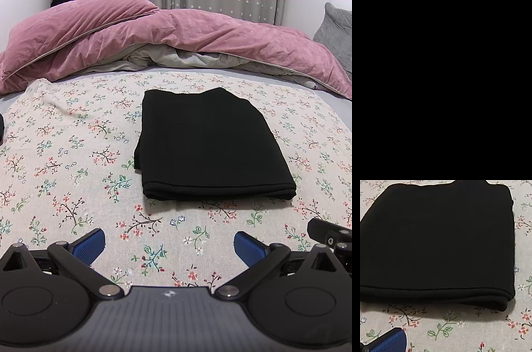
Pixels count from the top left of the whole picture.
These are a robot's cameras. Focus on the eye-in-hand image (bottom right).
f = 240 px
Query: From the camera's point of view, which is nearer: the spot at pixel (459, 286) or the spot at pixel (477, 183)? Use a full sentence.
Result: When the spot at pixel (459, 286) and the spot at pixel (477, 183) are compared by distance to the camera, the closer is the spot at pixel (459, 286).
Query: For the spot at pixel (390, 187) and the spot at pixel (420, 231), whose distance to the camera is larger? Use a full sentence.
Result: Of the spot at pixel (390, 187) and the spot at pixel (420, 231), the one sitting further away is the spot at pixel (390, 187).
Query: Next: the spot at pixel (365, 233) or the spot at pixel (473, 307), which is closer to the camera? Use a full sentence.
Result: Out of the spot at pixel (365, 233) and the spot at pixel (473, 307), closest to the camera is the spot at pixel (473, 307).
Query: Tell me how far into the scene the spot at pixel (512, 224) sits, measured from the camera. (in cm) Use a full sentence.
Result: The range from the camera to the spot at pixel (512, 224) is 33.4 cm.
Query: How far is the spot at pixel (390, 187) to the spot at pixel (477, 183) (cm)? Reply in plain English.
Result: Straight-line distance, the spot at pixel (390, 187) to the spot at pixel (477, 183): 16.5 cm.
